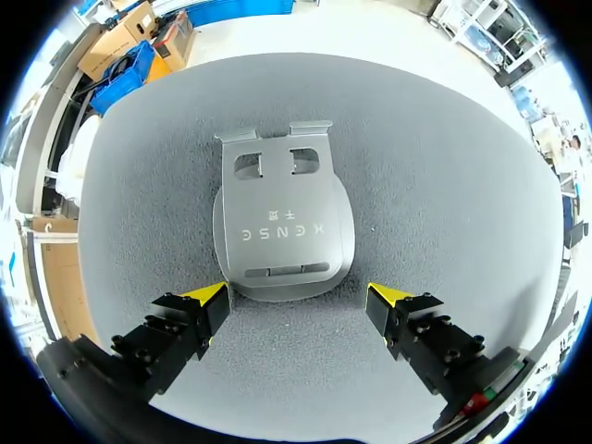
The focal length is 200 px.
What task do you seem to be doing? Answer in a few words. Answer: Handling a grey metal plate
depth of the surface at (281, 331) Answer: 4.2 inches
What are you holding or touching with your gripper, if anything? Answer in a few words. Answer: Nothing, the jaws are open
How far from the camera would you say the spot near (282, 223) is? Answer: 3.7 inches
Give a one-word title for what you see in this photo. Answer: Workspace
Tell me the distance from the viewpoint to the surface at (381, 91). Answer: 4.8 inches
